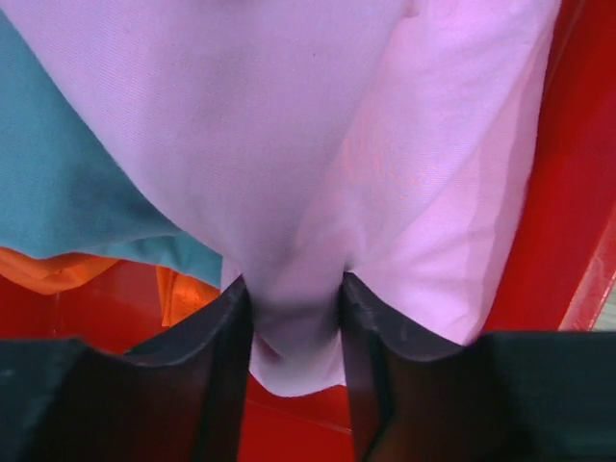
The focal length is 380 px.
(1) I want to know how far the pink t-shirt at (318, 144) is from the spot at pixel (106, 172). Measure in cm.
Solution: 8.4 centimetres
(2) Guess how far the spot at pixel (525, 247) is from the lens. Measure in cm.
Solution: 17.7 centimetres
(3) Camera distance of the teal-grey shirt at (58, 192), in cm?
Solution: 13.0 centimetres
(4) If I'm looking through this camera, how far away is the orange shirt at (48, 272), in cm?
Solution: 16.9 centimetres
